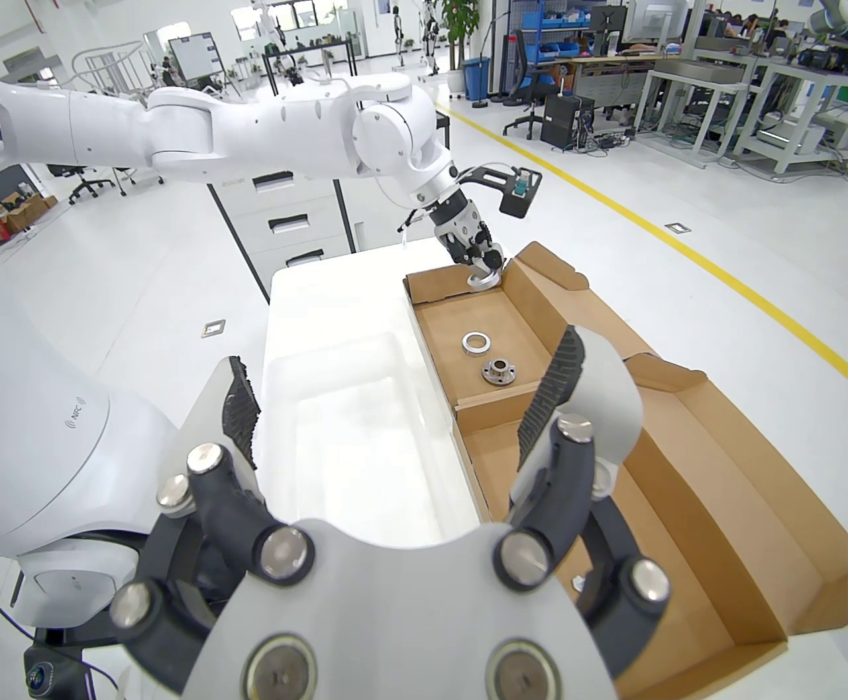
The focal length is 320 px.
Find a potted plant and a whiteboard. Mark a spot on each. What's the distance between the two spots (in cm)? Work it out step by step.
Potted plant: at (458, 25), depth ≈ 444.4 cm
Whiteboard: at (192, 56), depth ≈ 409.0 cm
Difference across the image ≈ 373.8 cm
Depth difference = 444.4 − 409.0 = 35.4 cm
Total distance = √(difference across the image² + depth difference²) = √(373.8² + 35.4²) = 375.5 cm
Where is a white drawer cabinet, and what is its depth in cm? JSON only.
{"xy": [292, 222], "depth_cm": 106.6}
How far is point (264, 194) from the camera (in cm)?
97.9
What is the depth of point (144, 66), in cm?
430.0
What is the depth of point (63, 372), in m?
0.350
